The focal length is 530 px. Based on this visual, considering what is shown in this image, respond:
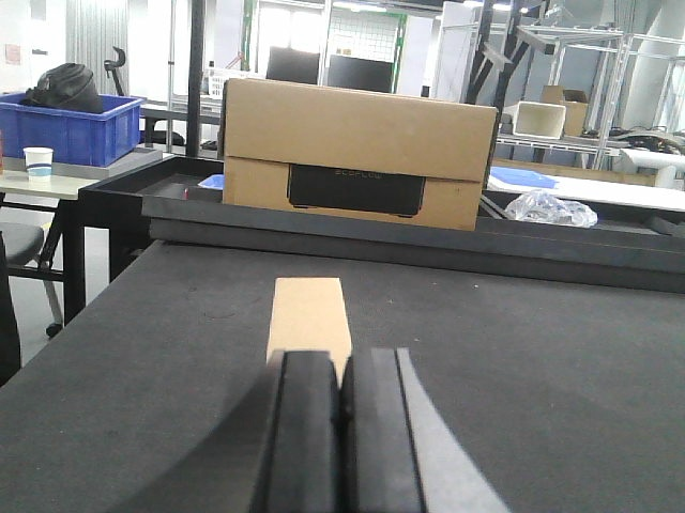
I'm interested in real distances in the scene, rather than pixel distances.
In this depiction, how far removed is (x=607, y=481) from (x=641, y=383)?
9.02 inches

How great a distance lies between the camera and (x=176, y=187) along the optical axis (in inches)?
67.58

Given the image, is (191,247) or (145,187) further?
(145,187)

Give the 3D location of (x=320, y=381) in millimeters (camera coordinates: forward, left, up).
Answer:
(98, 1, -27)

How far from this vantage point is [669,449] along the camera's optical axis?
53.0 cm

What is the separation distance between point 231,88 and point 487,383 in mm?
614

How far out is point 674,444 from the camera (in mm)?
539

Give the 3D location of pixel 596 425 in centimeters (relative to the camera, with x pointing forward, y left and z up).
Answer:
(55.6, -28.1, -20.1)

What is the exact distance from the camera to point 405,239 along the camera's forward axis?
0.959 meters

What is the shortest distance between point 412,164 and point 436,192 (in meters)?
0.075

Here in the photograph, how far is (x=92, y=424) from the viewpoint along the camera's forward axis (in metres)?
0.475

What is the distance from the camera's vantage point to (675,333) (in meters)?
0.809

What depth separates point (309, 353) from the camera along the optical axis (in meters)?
0.109

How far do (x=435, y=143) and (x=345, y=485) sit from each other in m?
0.910

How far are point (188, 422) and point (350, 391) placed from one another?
1.446 feet

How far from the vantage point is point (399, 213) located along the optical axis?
3.241 feet

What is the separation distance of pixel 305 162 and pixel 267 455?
879 mm

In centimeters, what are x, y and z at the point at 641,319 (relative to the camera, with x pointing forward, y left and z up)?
(85.3, -50.3, -13.7)

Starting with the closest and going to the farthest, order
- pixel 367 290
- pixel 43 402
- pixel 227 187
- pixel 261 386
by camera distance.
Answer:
1. pixel 261 386
2. pixel 43 402
3. pixel 367 290
4. pixel 227 187

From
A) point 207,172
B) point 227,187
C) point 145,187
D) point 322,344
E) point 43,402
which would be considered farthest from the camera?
point 207,172

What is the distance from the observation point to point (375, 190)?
0.972m

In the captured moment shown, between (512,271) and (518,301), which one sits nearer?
(518,301)

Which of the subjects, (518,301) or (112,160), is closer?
(518,301)
